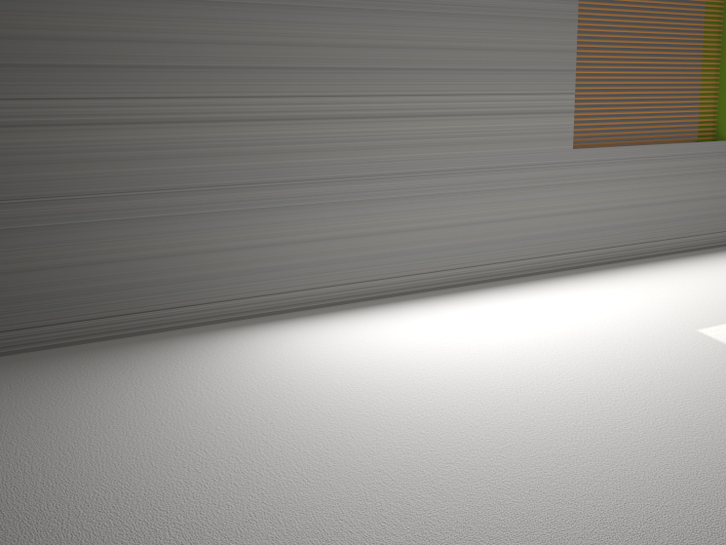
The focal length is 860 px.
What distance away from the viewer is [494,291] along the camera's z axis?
14.0ft

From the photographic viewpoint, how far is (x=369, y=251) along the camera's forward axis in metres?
4.05

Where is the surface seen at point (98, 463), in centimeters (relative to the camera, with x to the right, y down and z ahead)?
(-73, 52, 246)

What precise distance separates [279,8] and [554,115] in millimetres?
1646

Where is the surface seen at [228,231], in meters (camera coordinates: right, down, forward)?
(-0.57, -0.18, 3.67)

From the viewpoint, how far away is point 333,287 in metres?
3.99

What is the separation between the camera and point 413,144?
13.3ft

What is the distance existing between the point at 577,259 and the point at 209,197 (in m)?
2.16

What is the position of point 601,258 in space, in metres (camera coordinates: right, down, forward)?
(1.34, -0.08, 4.83)

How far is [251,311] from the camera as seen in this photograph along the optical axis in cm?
381

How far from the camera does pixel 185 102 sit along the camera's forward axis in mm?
3458

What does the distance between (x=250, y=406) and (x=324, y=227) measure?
1.23 metres

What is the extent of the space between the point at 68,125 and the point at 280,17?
38.7 inches

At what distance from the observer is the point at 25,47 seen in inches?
123

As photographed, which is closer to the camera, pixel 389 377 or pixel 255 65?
pixel 389 377

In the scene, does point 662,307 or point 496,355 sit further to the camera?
point 662,307

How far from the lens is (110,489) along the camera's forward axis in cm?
232

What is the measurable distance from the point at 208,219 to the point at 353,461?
4.92 feet

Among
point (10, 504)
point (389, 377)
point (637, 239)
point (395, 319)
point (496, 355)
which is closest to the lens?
point (10, 504)

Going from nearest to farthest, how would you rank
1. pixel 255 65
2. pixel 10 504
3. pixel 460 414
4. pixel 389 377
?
pixel 10 504 → pixel 460 414 → pixel 389 377 → pixel 255 65

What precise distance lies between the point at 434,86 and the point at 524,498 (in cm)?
230

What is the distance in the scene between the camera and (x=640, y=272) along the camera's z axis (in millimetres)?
4673

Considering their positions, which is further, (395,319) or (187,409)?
(395,319)
